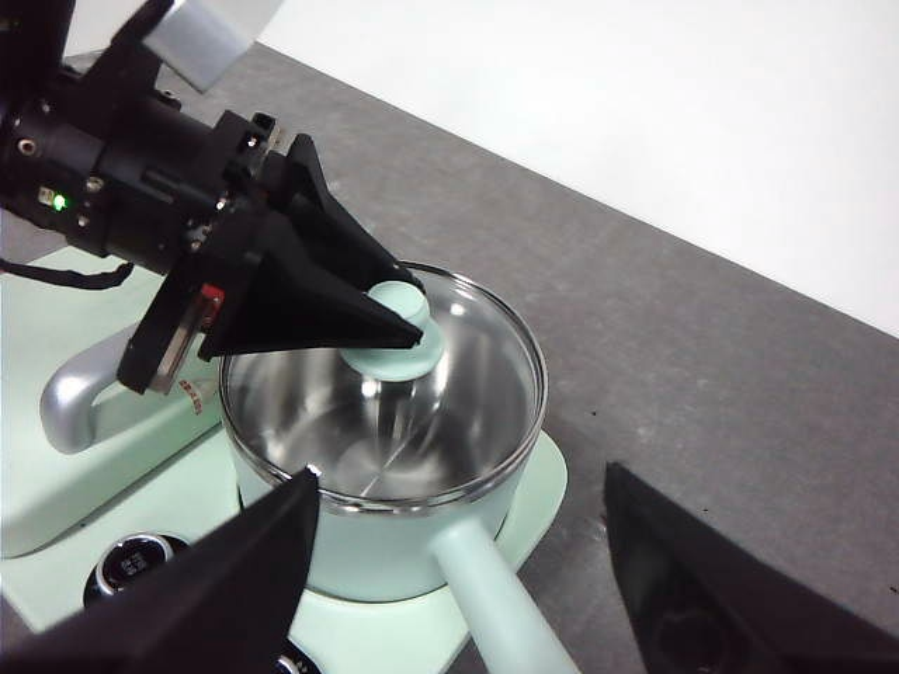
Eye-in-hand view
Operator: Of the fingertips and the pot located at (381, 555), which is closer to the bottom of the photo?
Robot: the pot located at (381, 555)
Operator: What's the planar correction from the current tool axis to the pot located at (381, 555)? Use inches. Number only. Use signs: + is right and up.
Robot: (-1.4, -4.7)
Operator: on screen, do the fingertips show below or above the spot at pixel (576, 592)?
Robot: above
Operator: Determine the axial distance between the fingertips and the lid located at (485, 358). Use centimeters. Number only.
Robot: 20.5
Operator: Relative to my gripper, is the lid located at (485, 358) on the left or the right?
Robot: right
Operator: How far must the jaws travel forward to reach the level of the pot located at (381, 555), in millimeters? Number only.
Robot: 121
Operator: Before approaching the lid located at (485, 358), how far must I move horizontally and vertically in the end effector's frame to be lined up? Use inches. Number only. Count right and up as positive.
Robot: (0.5, -2.4)
